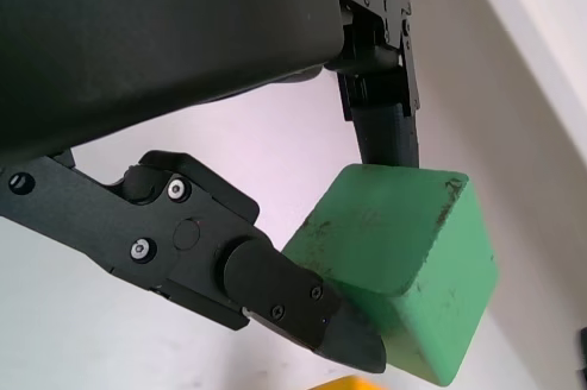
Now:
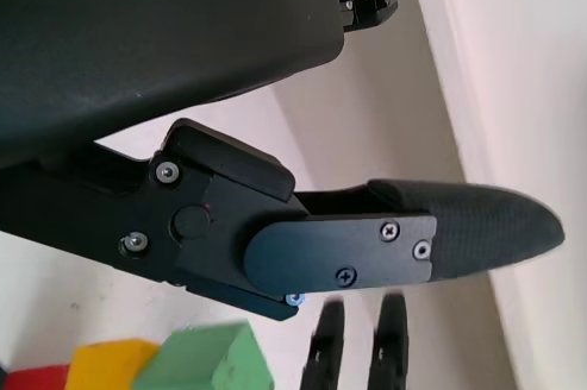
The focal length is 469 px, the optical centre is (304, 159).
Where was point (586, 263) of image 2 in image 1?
out of view
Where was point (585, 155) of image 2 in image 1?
out of view
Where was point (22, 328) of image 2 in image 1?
out of view
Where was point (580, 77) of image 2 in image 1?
out of view
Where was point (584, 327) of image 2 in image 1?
out of view
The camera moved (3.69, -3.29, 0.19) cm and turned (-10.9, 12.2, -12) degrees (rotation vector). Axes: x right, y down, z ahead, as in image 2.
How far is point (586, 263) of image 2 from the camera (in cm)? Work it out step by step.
Match in image 1: out of view, so can't triangulate
Depth by eye ≈ 77.4 cm
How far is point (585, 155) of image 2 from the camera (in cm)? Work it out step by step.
Match in image 1: out of view, so can't triangulate
Depth by eye ≈ 68.6 cm
